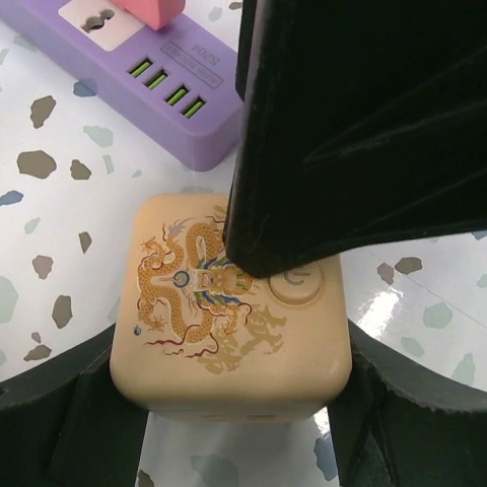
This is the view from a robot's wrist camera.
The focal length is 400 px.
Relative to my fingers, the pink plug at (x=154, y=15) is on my left.
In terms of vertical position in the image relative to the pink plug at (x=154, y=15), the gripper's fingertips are further down.
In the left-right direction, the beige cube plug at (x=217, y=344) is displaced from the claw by 0.2cm to the left.
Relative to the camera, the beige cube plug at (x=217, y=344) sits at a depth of 9.1cm.
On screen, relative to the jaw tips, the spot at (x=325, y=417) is lower.
